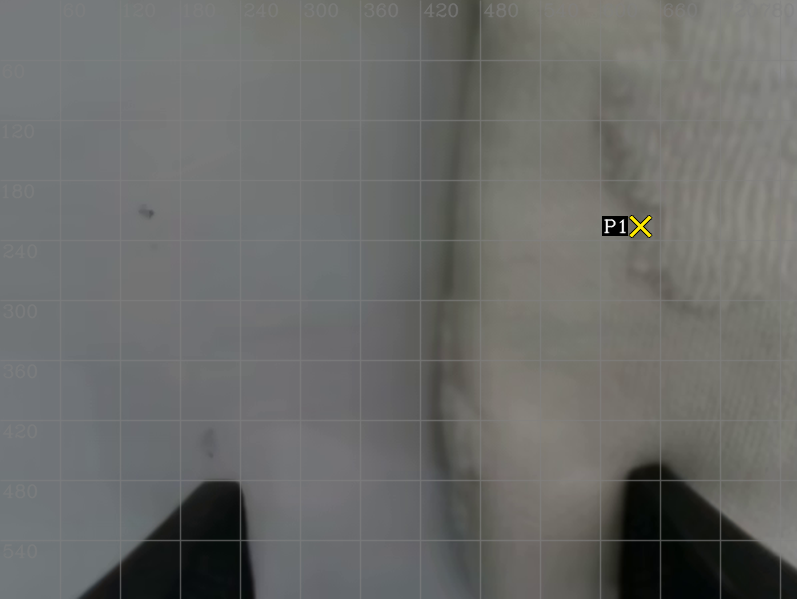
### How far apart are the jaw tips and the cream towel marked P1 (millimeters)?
48

